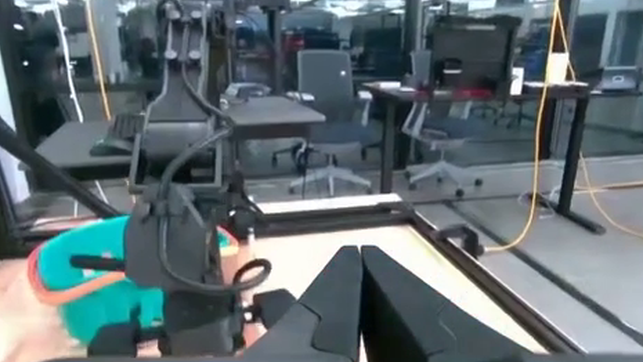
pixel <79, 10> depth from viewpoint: 3.44 m
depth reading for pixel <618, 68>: 2.77 m
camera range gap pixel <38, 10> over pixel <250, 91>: 1.76 m
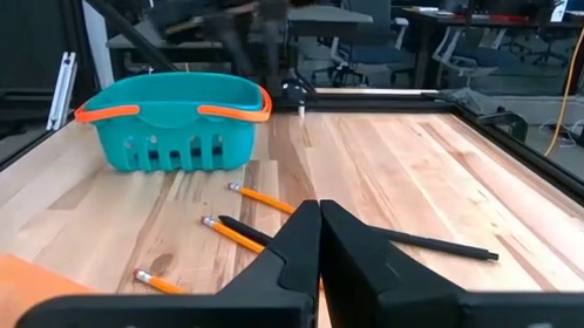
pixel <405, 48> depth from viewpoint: 3.37 m
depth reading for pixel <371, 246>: 0.08 m
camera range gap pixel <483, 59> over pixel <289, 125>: 2.62 m
